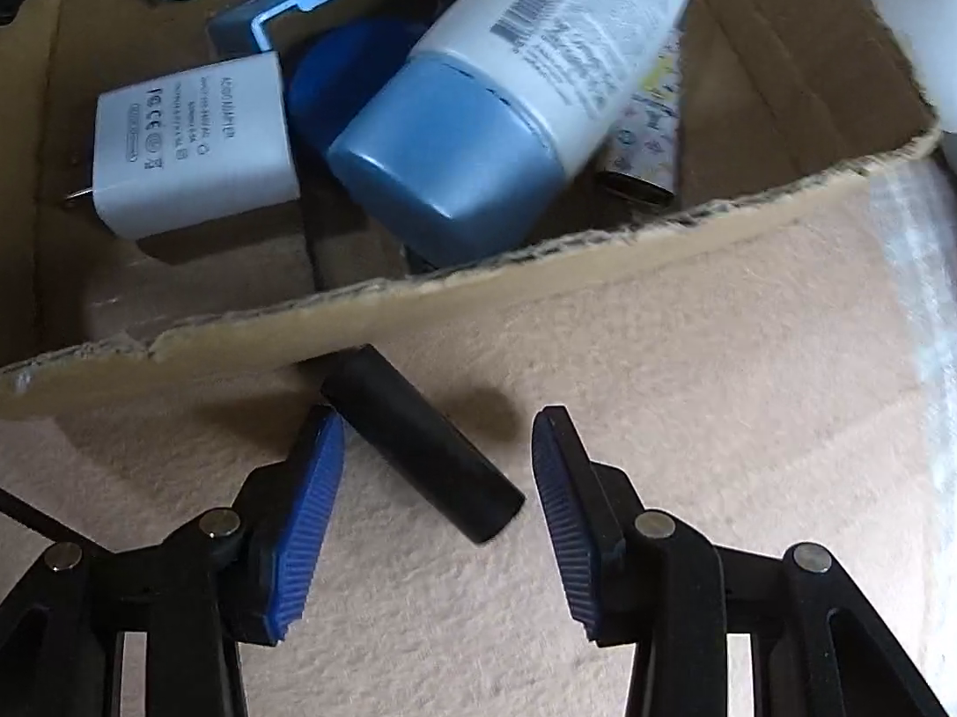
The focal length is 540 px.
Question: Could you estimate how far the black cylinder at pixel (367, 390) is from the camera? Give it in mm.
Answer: 120 millimeters

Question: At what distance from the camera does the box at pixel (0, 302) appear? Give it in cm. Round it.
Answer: 11 centimeters

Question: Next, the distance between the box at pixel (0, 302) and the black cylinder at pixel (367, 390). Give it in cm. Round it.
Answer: 10 centimeters

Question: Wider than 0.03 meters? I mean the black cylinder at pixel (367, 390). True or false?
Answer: false

